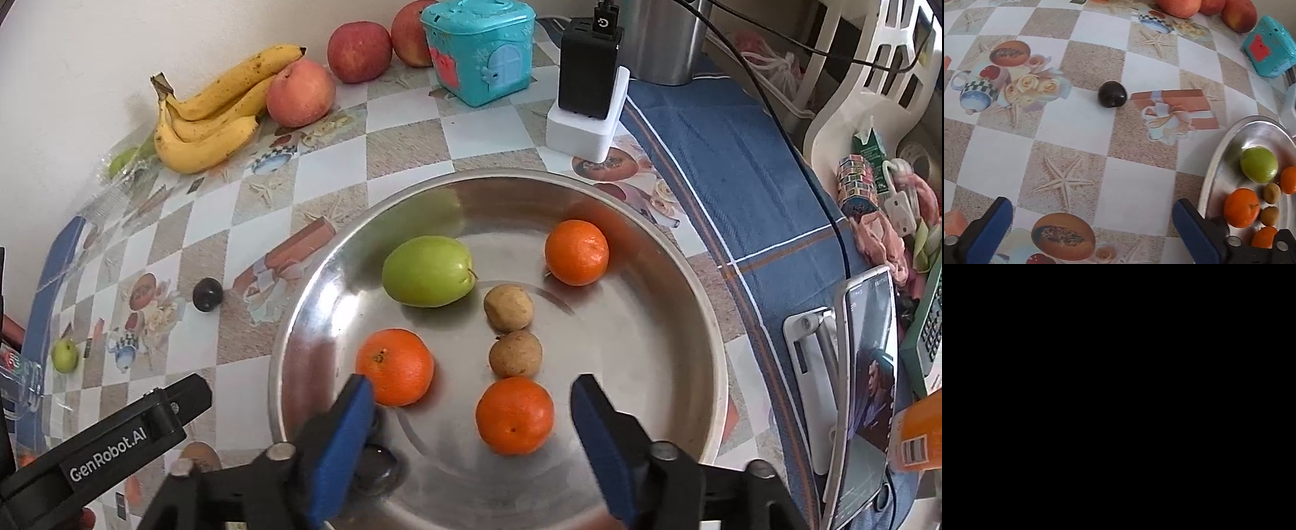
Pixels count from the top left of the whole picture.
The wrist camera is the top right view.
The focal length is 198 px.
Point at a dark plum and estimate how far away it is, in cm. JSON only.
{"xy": [1112, 94], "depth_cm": 16.9}
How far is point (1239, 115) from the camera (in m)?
0.194
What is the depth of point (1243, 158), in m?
0.163
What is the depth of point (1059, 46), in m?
0.205
